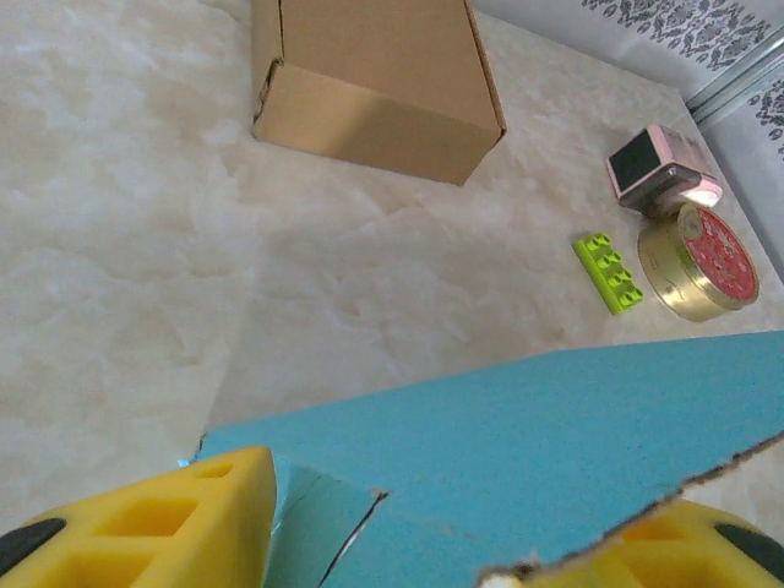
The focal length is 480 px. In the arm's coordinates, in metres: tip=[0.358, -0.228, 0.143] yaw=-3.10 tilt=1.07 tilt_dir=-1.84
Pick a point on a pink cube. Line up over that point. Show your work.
Pink cube: pixel (655, 165)
Spot straight below the gripper: (231, 525)
Error right in the picture ≈ 0.291 m
Error up in the picture ≈ 0.285 m
Picture right, in the arm's axes = (cos(yaw), sin(yaw)) = (cos(-3.10), sin(-3.10)) = (-0.999, -0.042)
Picture up, in the arm's axes = (-sin(yaw), cos(yaw)) = (0.042, -0.999)
Move = error right × picture right + error up × picture up = 0.291 × (-0.999, -0.042) + 0.285 × (0.042, -0.999) = (-0.279, -0.297) m
Target = tip + move = (0.358, -0.228) + (-0.279, -0.297) = (0.079, -0.525) m
Length of the move = √((-0.279)² + (-0.297)²) = 0.407 m
Already lined up (within 0.02 m)? 0.407 ≥ 0.02, so no
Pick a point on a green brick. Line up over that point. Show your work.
Green brick: pixel (609, 273)
Spot straight below the gripper: (231, 525)
Error right in the picture ≈ 0.249 m
Error up in the picture ≈ 0.186 m
Picture right, in the arm's axes = (cos(yaw), sin(yaw)) = (cos(-3.10), sin(-3.10)) = (-0.999, -0.042)
Picture up, in the arm's axes = (-sin(yaw), cos(yaw)) = (0.042, -0.999)
Move = error right × picture right + error up × picture up = 0.249 × (-0.999, -0.042) + 0.186 × (0.042, -0.999) = (-0.241, -0.196) m
Target = tip + move = (0.358, -0.228) + (-0.241, -0.196) = (0.117, -0.424) m
Length of the move = √((-0.241)² + (-0.196)²) = 0.311 m
Already lined up (within 0.02 m)? 0.311 ≥ 0.02, so no
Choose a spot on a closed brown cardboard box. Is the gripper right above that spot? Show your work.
Closed brown cardboard box: pixel (369, 74)
Spot straight below the gripper: (231, 525)
Error right in the picture ≈ 0.023 m
Error up in the picture ≈ 0.227 m
Picture right, in the arm's axes = (cos(yaw), sin(yaw)) = (cos(-3.10), sin(-3.10)) = (-0.999, -0.042)
Picture up, in the arm's axes = (-sin(yaw), cos(yaw)) = (0.042, -0.999)
Move = error right × picture right + error up × picture up = 0.023 × (-0.999, -0.042) + 0.227 × (0.042, -0.999) = (-0.013, -0.228) m
Target = tip + move = (0.358, -0.228) + (-0.013, -0.228) = (0.345, -0.456) m
Length of the move = √((-0.013)² + (-0.228)²) = 0.228 m
Lined up (within 0.02 m)? 0.228 ≥ 0.02, so no
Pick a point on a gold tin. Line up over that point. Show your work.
Gold tin: pixel (704, 260)
Spot straight below the gripper: (231, 525)
Error right in the picture ≈ 0.330 m
Error up in the picture ≈ 0.206 m
Picture right, in the arm's axes = (cos(yaw), sin(yaw)) = (cos(-3.10), sin(-3.10)) = (-0.999, -0.042)
Picture up, in the arm's axes = (-sin(yaw), cos(yaw)) = (0.042, -0.999)
Move = error right × picture right + error up × picture up = 0.330 × (-0.999, -0.042) + 0.206 × (0.042, -0.999) = (-0.321, -0.220) m
Target = tip + move = (0.358, -0.228) + (-0.321, -0.220) = (0.037, -0.448) m
Length of the move = √((-0.321)² + (-0.220)²) = 0.389 m
Already lined up (within 0.02 m)? 0.389 ≥ 0.02, so no
